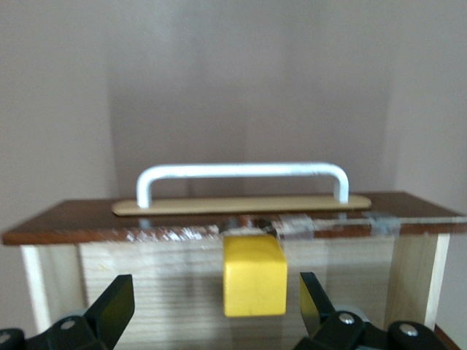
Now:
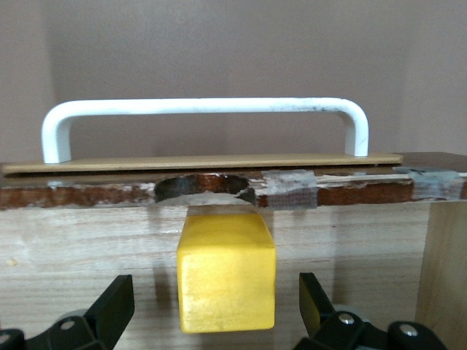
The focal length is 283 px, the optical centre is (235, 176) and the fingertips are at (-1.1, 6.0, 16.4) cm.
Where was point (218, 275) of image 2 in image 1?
[250, 279]
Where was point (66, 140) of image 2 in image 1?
[150, 190]
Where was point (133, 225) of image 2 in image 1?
[185, 242]
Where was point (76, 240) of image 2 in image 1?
[145, 253]
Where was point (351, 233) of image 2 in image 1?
[339, 249]
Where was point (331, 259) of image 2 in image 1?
[324, 267]
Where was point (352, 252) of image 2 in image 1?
[339, 262]
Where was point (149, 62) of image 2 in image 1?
[187, 111]
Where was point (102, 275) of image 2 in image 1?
[162, 277]
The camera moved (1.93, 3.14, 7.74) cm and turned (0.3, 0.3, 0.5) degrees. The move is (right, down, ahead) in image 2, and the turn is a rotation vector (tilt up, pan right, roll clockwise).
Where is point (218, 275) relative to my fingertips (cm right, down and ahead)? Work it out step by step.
Same point in image 1: (250, 279)
Lens distortion: small
With the camera's turn undone = (250, 279) rotated by (-0.3, -0.3, -0.5) degrees = (249, 281)
Shift in x = 249 - 218 = 31 px
Pixels from centre = 249 - 235 = 14 px
Depth = (focal length · move right - pixels from centre · move ahead) / shift = (283 · 1.93 - 14 · 7.74) / 31 = (546.19 - 108.36) / 31 = 437.83 / 31 = 14.1 cm
Right of the camera = (x - centre x) · depth / focal length = (218 - 235) · 14.1 / 283 = -0.8 cm
Down from the camera = (y - centre y) · depth / focal length = (275 - 176) · 14.1 / 283 = 4.9 cm
From the fingertips = (right, down, depth) - fingertips = (-0.8, 4.9, 14.1) - (-1.1, 6.0, 16.4) = (0.3, -1.1, -2.3) cm
Is that point where the fingertips would close? maybe
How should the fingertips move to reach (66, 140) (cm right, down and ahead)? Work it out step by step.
Same point in image 1: (150, 190)
Lens distortion: small
With the camera's turn undone = (150, 190) rotated by (-0.3, -0.3, -0.5) degrees = (148, 192)
Shift in x = 148 - 66 = 82 px
Pixels from centre = 148 - 235 = -87 px
Depth = (focal length · move right - pixels from centre · move ahead) / shift = (283 · 1.93 - (-87) · 7.74) / 82 = (546.19 - (-673.38)) / 82 = 1219.57 / 82 = 14.9 cm
Right of the camera = (x - centre x) · depth / focal length = (66 - 235) · 14.9 / 283 = -8.9 cm
Down from the camera = (y - centre y) · depth / focal length = (140 - 176) · 14.9 / 283 = -1.9 cm
From the fingertips = (right, down, depth) - fingertips = (-8.9, -1.9, 14.9) - (-1.1, 6.0, 16.4) = (-7.8, -7.9, -1.5) cm
Is that point where the fingertips would close? no
